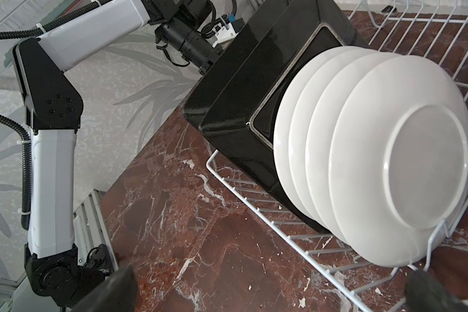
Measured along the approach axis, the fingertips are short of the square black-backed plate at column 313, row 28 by twenty-six centimetres.
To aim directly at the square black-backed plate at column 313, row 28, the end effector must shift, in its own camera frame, up.
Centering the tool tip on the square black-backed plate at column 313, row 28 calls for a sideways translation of six centimetres to the right.
